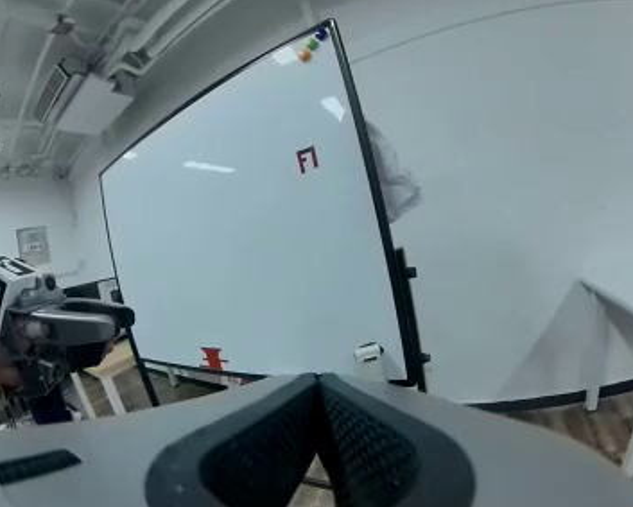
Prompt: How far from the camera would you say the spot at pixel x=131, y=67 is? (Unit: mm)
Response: It's roughly 1661 millimeters from the lens.

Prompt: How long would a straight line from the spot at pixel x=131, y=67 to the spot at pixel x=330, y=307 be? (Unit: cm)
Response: Close to 244.5 centimeters.

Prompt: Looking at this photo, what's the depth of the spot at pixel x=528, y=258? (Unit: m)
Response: Depth: 1.177 meters.

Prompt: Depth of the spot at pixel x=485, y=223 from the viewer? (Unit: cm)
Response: Somewhere near 124.6 centimeters.

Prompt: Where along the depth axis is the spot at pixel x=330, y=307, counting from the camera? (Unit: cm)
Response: 65.6 centimeters, roughly.

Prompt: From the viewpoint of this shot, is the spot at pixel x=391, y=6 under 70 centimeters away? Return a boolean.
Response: False

